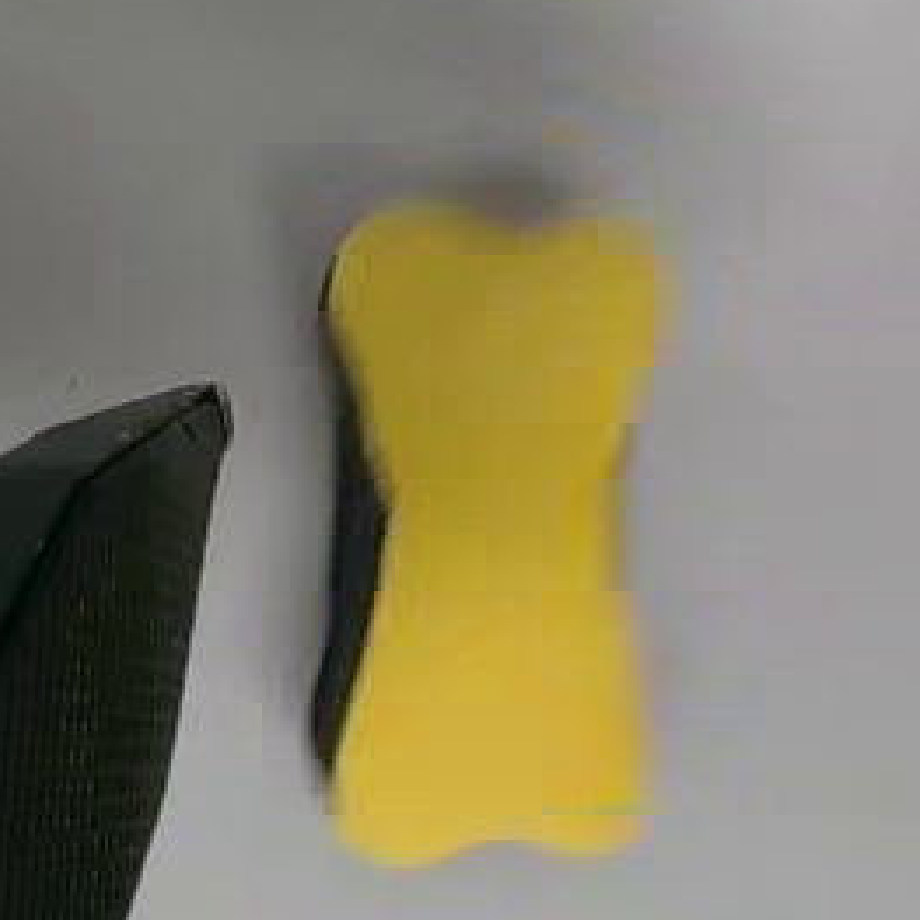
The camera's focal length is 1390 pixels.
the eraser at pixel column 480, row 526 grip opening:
4 centimeters
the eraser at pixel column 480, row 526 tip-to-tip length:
7 centimeters
